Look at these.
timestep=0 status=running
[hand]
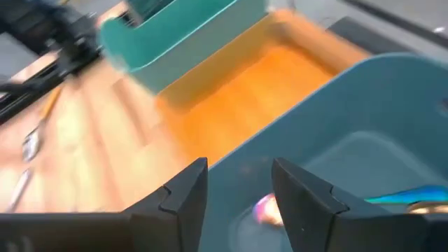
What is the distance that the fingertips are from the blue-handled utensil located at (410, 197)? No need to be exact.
25 cm
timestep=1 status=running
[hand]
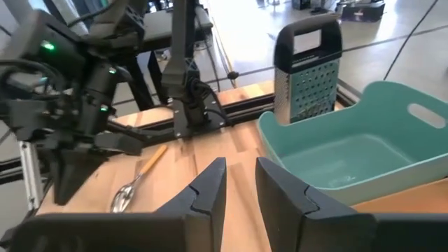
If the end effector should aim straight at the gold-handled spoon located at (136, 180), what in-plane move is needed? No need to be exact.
19 cm left, then 22 cm down
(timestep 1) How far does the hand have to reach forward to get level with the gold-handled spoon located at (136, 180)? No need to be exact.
31 cm
